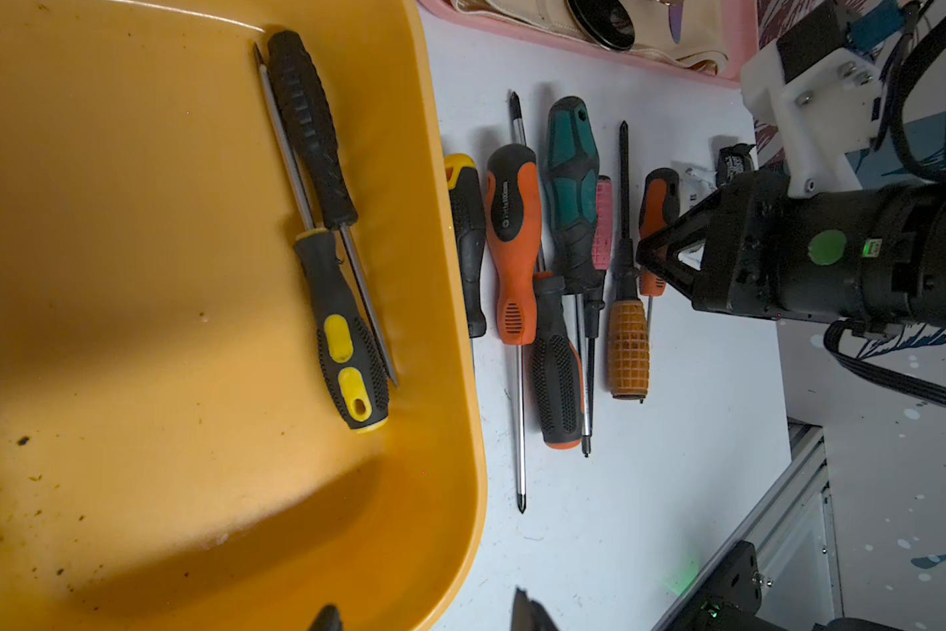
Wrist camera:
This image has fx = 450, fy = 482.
> If this photo were flipped left-to-right, on which side would the storage box at pixel (71, 324) appear, right or left?
Right
> Which side of the photo, bottom or top, should a crop start from so that the black-and-yellow handle at pixel (349, 351) disappears before the black handle at pixel (310, 125)?
Bottom
